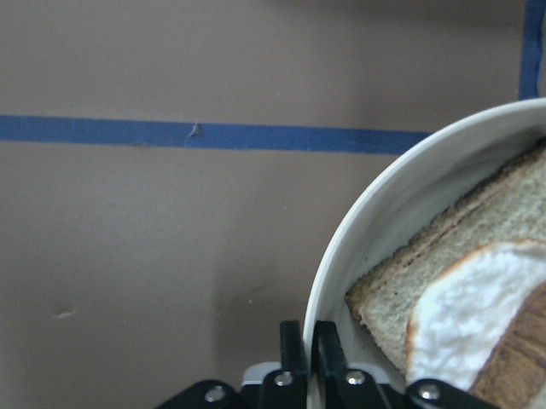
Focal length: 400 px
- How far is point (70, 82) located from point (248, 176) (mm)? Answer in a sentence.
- The estimated distance from point (248, 176) to point (70, 82) is 77 mm.
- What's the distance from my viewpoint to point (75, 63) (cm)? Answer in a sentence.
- From the lens, point (75, 63) is about 15.1 cm away.
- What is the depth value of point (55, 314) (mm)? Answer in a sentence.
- Point (55, 314) sits 158 mm from the camera.
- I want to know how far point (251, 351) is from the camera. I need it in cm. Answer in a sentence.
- Seen from the camera, point (251, 351) lies at a depth of 16.6 cm.
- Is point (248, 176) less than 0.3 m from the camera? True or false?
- true
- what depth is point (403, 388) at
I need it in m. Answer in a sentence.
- Seen from the camera, point (403, 388) lies at a depth of 0.151 m.
